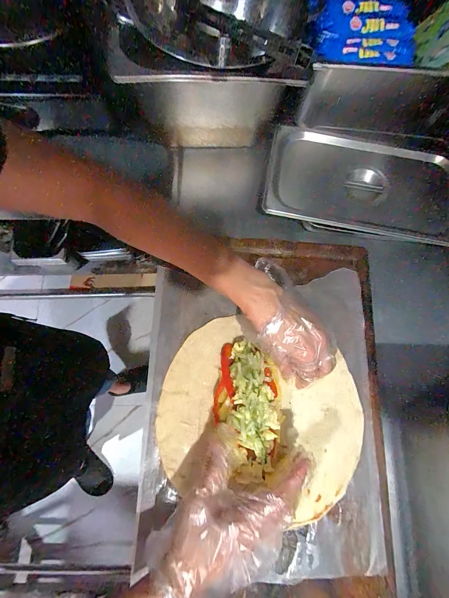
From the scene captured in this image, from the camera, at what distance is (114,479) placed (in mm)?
1054

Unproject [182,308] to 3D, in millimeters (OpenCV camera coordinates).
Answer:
(-59, 14, 379)

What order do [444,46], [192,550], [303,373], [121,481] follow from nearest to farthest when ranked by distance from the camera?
[192,550] → [303,373] → [444,46] → [121,481]

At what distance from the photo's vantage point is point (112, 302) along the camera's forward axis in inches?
47.14

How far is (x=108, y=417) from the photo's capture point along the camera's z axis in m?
1.118

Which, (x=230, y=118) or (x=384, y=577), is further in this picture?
(x=230, y=118)

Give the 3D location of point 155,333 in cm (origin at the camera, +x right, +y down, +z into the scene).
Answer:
(-9.6, 4.9, 37.5)

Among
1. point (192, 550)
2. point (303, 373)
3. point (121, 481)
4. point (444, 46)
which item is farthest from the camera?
point (121, 481)

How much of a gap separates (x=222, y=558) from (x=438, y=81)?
2.128 feet

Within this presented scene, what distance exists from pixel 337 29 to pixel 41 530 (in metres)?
1.637

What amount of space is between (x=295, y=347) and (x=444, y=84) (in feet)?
1.481

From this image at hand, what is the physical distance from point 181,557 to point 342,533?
20.6cm

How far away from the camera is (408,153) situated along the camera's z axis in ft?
1.481

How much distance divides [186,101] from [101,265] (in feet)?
2.607

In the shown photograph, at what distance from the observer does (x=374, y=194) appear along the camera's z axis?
0.446m

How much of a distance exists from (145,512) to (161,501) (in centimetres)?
2.0

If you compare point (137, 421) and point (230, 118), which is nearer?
point (230, 118)

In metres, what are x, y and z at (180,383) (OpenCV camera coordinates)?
(-0.058, 0.110, 0.350)

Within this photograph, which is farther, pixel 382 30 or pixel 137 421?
pixel 137 421

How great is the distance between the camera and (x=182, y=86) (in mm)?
384

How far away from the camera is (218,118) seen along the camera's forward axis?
1.387ft

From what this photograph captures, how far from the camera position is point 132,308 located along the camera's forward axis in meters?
1.214

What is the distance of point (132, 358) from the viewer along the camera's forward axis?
1190mm
